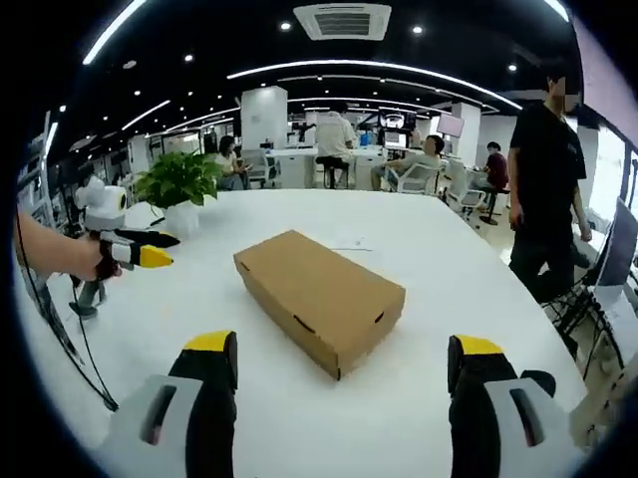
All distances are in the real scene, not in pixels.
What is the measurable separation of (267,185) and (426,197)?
283.2cm

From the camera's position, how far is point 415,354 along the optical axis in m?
0.299

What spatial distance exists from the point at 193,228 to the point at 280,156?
8.805 feet

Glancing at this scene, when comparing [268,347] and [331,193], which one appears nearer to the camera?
[268,347]

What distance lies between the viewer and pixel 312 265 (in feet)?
1.195

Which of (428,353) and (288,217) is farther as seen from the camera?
(288,217)

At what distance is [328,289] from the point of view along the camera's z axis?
0.310m

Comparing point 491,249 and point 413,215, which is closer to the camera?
point 491,249

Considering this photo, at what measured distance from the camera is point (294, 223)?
73.9 centimetres

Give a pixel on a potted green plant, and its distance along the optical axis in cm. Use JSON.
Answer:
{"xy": [178, 189], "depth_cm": 56.7}

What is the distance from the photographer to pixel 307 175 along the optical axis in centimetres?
327.6

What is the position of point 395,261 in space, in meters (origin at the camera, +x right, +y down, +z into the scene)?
(0.164, 0.050, 0.542)

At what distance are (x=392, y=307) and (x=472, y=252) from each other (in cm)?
47.8

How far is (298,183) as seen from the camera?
323.8 centimetres

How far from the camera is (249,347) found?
31.0 centimetres

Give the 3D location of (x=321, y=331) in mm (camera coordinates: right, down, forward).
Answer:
(-15, 107, 239)

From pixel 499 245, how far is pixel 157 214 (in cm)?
377.2

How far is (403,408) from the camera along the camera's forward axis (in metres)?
0.215
